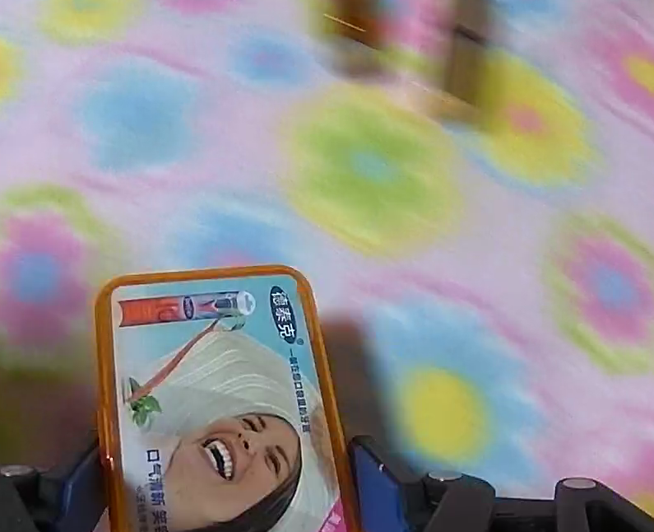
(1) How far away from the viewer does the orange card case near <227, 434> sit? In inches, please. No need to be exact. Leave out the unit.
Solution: 5
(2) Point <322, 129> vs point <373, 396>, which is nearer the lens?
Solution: point <373, 396>
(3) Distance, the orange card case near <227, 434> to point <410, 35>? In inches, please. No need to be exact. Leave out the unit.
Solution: 8
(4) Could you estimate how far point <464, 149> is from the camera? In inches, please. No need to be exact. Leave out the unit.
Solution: 9
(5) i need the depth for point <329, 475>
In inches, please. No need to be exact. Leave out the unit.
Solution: 5
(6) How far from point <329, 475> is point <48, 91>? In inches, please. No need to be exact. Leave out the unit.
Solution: 8
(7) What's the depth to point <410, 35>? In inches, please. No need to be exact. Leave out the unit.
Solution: 10
